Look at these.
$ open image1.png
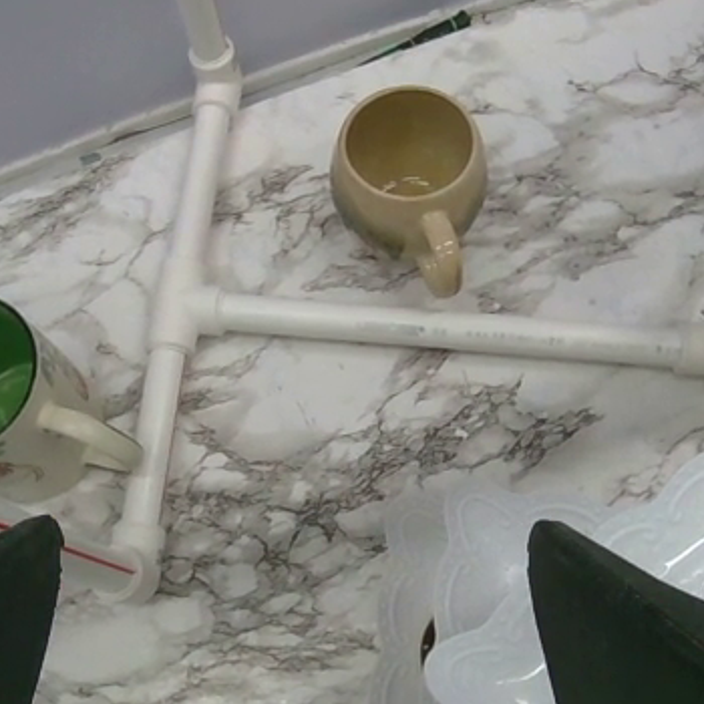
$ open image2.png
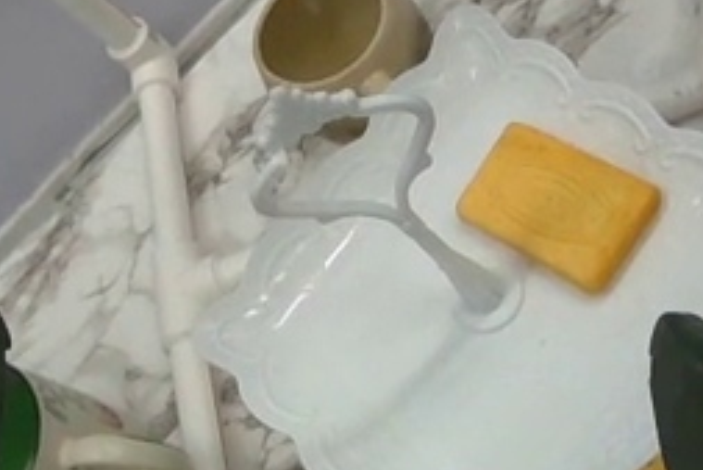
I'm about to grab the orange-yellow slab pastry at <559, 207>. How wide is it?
3.6 cm
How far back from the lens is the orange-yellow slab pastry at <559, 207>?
32.0 cm
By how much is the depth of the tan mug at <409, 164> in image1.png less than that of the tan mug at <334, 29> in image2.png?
13.8 cm
